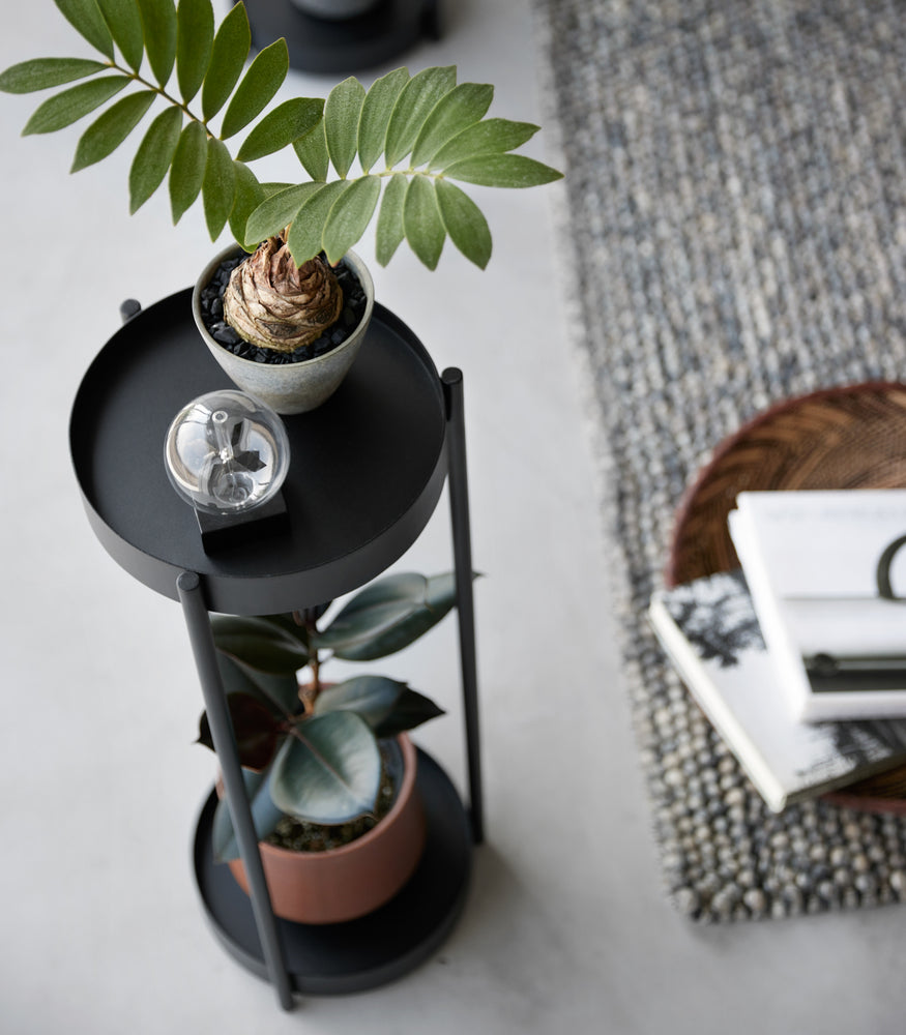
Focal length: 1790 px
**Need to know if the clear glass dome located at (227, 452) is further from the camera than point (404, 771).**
No

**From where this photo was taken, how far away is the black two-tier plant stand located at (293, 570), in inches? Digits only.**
53.0

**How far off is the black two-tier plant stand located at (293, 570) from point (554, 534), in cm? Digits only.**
92.5

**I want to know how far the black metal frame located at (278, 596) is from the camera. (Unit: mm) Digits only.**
1355

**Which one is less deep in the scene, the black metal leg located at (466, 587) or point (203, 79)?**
point (203, 79)

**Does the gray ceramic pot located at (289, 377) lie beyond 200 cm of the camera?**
No

